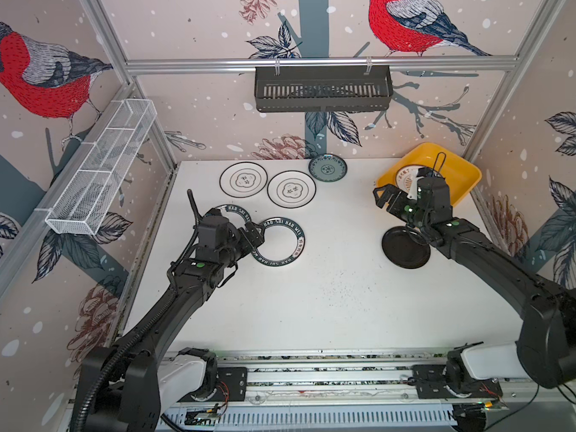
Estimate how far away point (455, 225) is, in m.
0.629
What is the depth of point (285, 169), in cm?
119.7
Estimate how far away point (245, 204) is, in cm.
109.2
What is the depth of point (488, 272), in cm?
52.9
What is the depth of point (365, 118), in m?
1.134
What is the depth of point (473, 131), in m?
1.164
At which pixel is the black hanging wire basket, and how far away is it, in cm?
(278, 89), 95.2 cm
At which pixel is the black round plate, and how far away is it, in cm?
(403, 245), 96.8 cm
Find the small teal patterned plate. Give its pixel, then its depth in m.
(325, 167), 1.212 m
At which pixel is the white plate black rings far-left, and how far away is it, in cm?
(238, 179), 117.1 cm
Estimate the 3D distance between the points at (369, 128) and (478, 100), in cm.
37.6
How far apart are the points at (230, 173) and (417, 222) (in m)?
0.732
